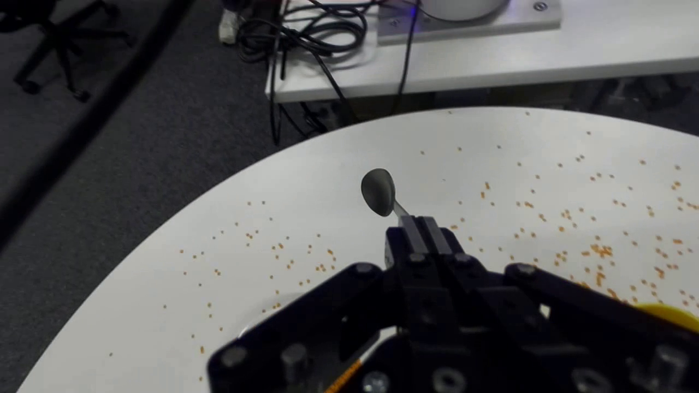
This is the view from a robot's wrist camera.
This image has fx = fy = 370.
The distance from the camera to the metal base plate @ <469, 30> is 53.3 centimeters.
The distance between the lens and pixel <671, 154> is 43.7 centimeters.
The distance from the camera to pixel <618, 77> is 48.7 centimeters.
